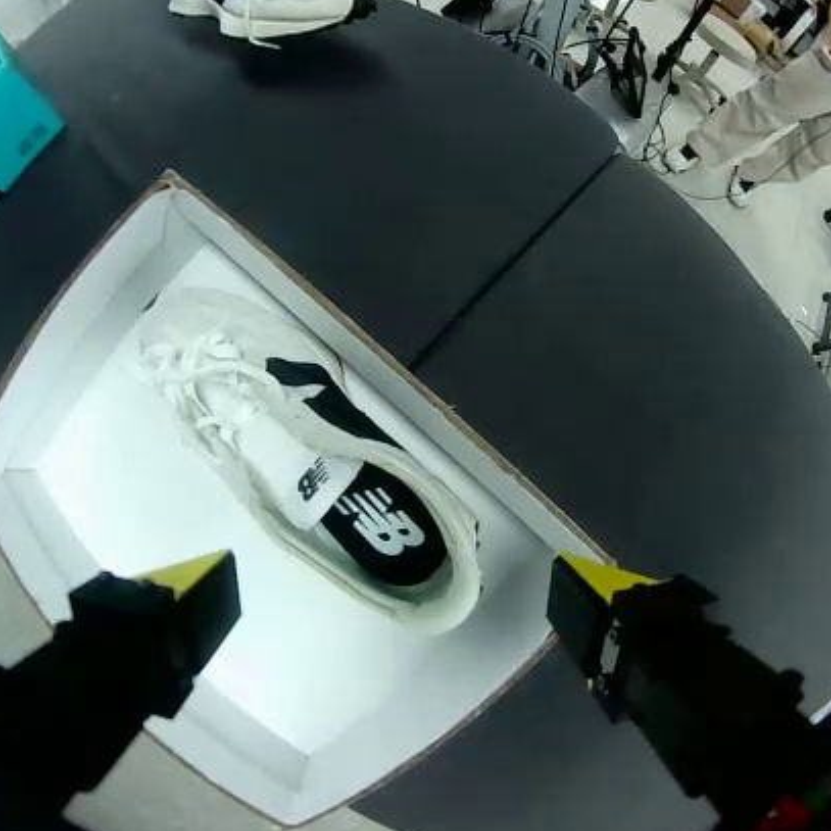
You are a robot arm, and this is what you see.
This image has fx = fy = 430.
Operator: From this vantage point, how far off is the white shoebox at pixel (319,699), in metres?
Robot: 0.289 m or so.
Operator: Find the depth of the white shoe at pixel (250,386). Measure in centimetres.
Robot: About 23.3 cm.
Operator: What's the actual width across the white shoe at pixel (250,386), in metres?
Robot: Roughly 0.085 m.
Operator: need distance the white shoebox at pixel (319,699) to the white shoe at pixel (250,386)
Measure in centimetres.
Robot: About 25.5 cm apart.
